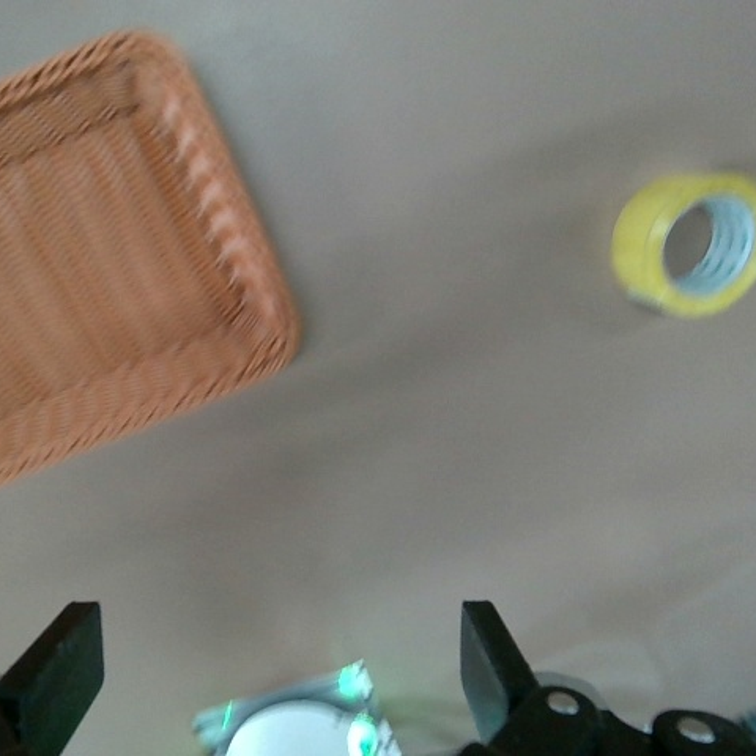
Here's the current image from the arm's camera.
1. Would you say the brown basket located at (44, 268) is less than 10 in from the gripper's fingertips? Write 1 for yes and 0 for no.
0
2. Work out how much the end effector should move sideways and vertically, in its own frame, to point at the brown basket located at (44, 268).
8.0 in left, 4.9 in up
